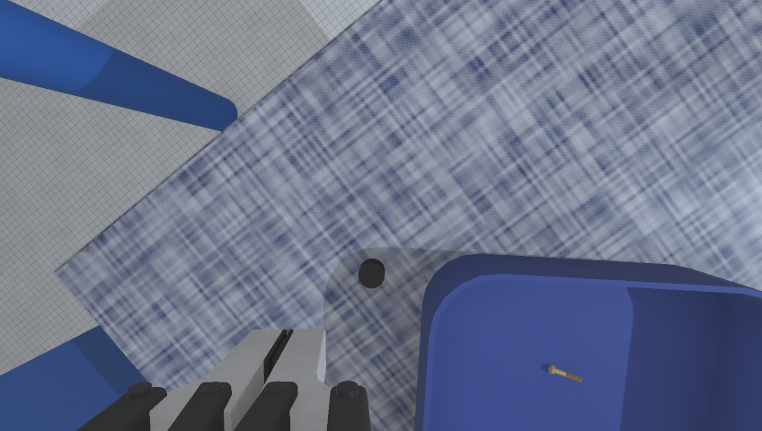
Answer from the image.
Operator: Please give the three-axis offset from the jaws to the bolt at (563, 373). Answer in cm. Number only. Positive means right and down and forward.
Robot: [14.6, 7.0, 12.3]
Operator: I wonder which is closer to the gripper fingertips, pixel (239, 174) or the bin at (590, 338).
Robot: pixel (239, 174)
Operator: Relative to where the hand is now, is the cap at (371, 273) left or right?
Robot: right
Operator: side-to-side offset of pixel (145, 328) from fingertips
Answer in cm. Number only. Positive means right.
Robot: -12.9
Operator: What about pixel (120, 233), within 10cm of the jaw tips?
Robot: no
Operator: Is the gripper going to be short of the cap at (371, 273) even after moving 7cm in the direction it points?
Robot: yes
